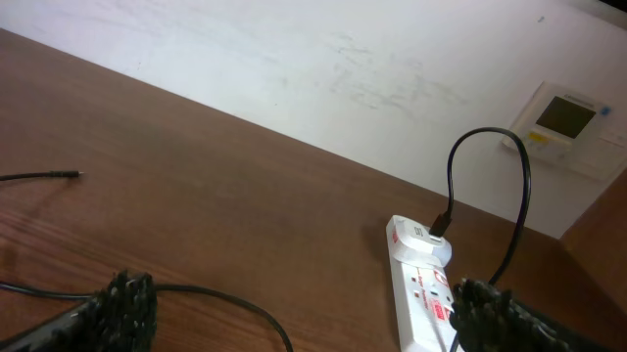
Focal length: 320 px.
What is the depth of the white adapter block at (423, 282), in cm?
37.8
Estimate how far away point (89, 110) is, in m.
0.459
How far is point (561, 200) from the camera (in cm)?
62.9
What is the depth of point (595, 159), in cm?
57.7
